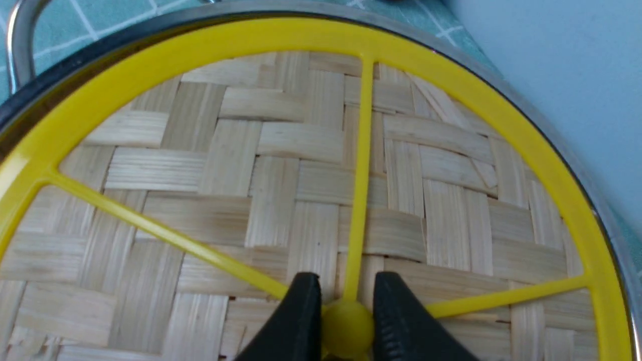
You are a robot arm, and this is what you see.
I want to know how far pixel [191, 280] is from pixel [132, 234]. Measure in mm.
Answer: 22 millimeters
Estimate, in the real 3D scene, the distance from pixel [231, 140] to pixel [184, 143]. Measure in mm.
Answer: 15 millimeters
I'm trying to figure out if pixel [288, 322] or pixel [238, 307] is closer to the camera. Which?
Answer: pixel [288, 322]
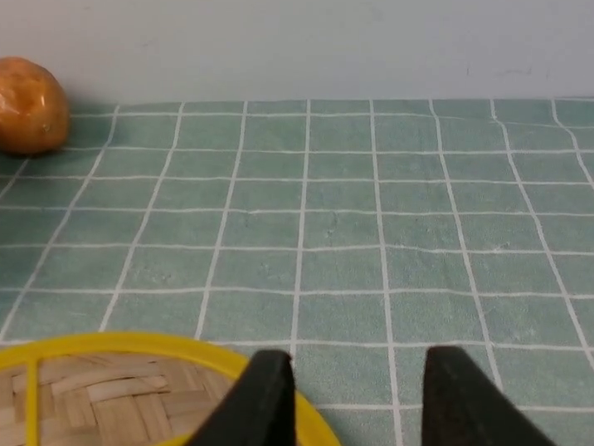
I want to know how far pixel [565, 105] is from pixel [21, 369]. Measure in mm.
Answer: 418 millimeters
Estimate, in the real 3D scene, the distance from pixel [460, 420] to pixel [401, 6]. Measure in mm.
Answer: 466 millimeters
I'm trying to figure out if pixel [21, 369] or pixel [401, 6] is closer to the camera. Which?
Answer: pixel [21, 369]
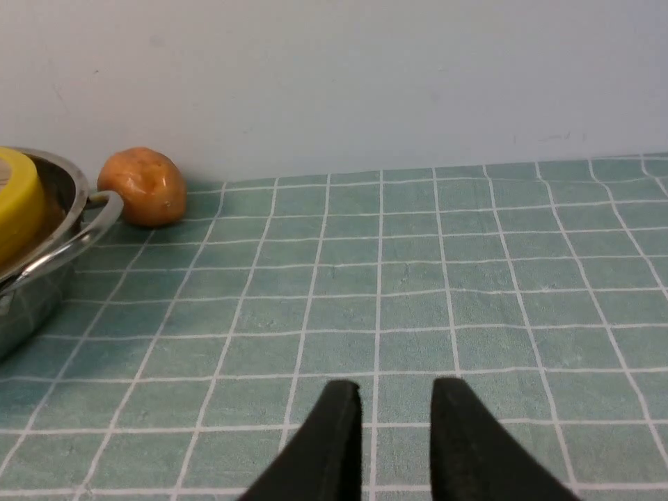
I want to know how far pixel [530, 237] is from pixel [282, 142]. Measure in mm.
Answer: 234 millimeters
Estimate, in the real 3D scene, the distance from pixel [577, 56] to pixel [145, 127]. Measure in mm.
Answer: 366 millimeters
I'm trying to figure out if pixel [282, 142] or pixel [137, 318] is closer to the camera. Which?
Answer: pixel [137, 318]
